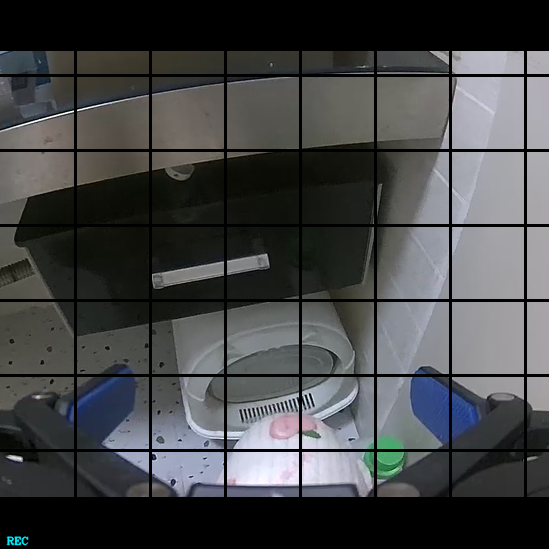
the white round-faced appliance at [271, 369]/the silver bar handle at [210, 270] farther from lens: white round-faced appliance
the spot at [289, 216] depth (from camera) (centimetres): 50.6
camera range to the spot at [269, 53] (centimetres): 33.8
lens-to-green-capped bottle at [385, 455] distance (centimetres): 63.4
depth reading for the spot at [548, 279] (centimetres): 27.4
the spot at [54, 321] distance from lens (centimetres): 106.6
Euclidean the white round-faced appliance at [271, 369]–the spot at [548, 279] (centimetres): 49.2
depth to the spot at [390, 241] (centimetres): 55.4
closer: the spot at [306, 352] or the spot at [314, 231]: spot at [314, 231]
